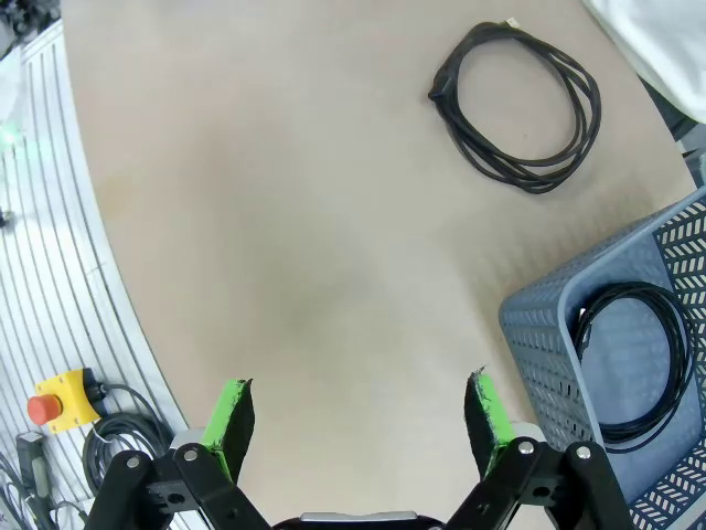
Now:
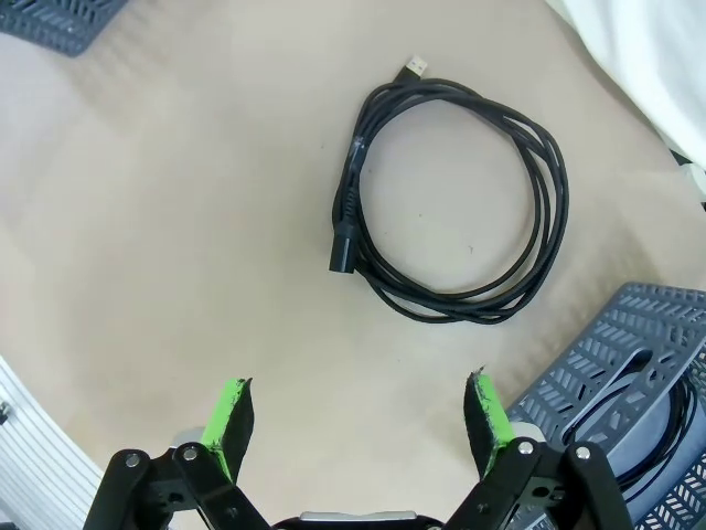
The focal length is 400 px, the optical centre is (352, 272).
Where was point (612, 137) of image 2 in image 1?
[635, 117]
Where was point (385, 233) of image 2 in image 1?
[468, 103]
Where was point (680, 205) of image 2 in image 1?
[683, 188]
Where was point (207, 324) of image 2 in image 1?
[307, 117]
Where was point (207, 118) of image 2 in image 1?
[366, 1]
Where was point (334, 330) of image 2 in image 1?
[410, 154]
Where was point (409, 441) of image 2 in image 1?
[441, 278]
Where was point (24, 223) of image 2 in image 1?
[176, 16]
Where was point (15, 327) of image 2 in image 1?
[112, 87]
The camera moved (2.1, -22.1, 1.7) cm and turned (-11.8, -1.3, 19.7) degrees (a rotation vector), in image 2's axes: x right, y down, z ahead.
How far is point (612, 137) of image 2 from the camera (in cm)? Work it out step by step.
Same point in image 1: (635, 117)
Lens distortion: too large to triangulate
Depth by eye ~ 26.4 cm
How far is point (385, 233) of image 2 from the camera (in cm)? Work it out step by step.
Same point in image 1: (468, 103)
Lens distortion: too large to triangulate
Depth by eye ~ 27.7 cm
